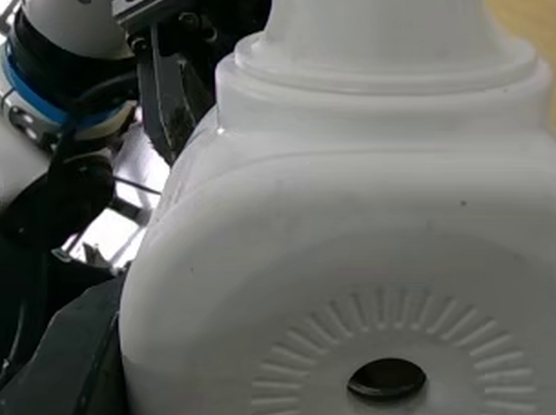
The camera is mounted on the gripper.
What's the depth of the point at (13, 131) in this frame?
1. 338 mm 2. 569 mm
1.
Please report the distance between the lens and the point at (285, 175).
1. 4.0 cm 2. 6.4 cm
2.
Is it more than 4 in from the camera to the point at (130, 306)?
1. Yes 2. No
2.
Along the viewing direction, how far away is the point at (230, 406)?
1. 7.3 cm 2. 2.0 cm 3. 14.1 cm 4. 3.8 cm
1.
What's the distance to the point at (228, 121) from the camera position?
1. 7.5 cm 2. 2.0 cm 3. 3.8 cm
1.
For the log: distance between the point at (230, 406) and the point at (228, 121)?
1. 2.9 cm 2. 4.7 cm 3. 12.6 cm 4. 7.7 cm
1.
